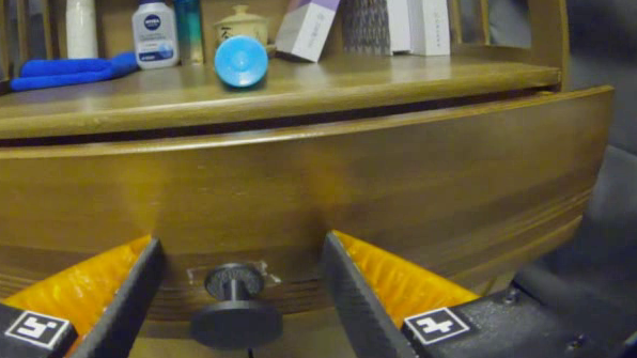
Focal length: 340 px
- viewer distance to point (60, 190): 12.5 centimeters
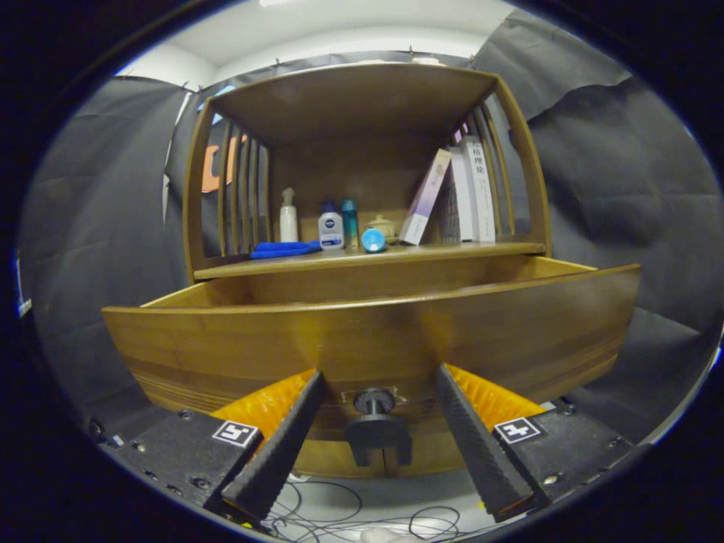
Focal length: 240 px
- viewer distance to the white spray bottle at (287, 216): 62.8 centimeters
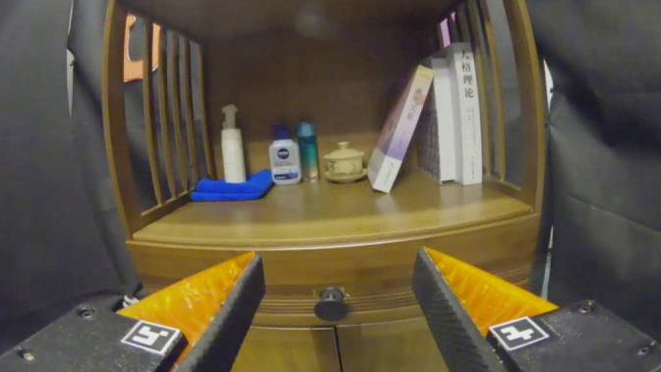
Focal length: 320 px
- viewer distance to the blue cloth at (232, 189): 58.6 centimeters
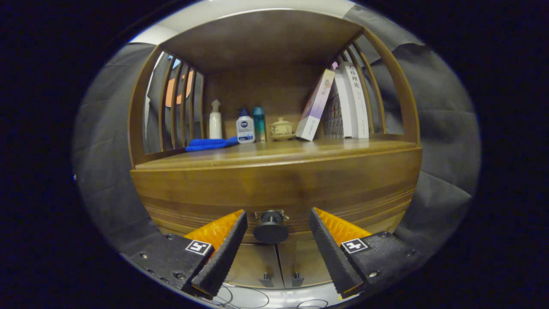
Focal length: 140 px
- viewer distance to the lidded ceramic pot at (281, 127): 43.6 centimeters
